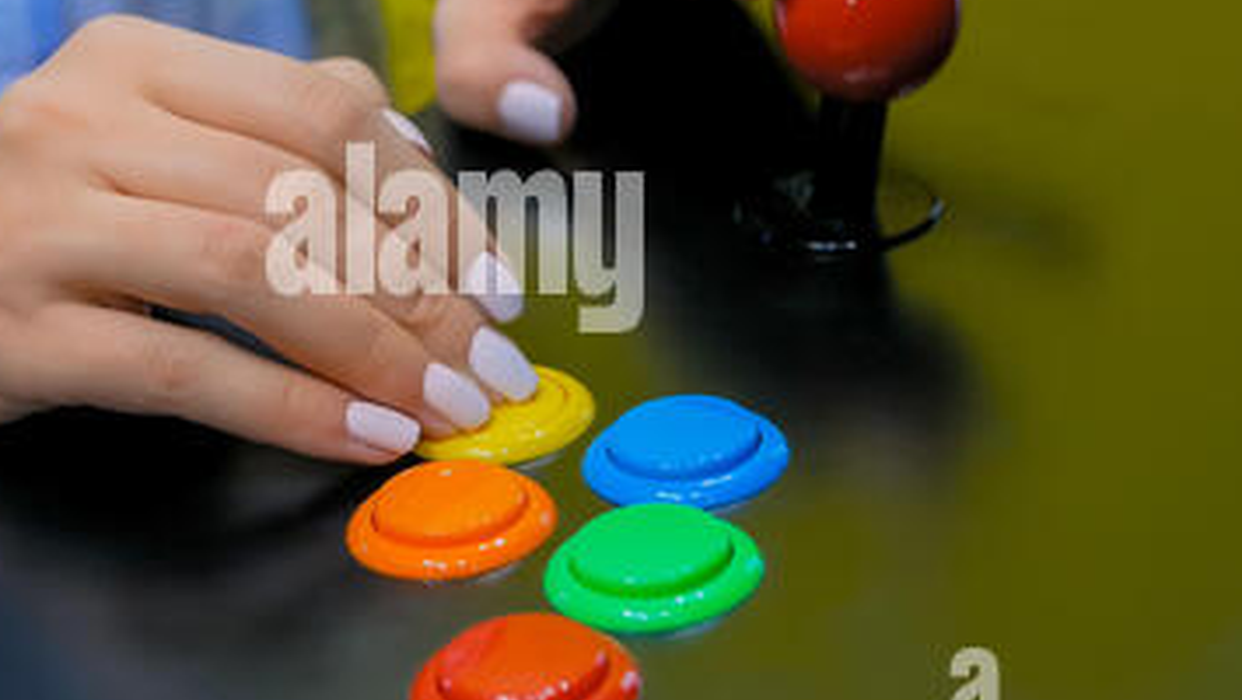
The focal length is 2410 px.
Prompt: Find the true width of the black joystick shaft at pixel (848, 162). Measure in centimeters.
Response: 1.2 centimeters

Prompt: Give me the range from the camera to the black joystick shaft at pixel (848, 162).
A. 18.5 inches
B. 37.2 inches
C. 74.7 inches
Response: A

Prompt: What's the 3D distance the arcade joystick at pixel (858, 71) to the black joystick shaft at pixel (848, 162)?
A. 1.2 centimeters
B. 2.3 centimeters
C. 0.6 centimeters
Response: B

